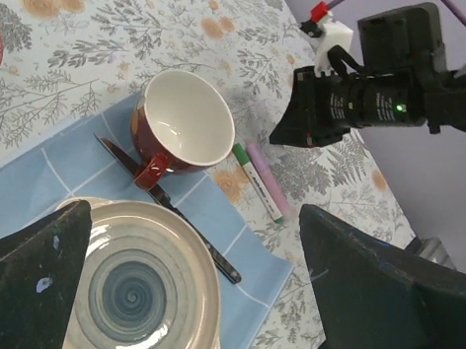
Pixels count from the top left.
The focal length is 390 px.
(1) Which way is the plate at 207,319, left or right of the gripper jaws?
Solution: Right.
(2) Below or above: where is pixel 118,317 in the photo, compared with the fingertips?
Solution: Below.
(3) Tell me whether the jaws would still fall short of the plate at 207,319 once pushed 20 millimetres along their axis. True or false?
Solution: true
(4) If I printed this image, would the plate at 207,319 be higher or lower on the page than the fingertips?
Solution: Lower.
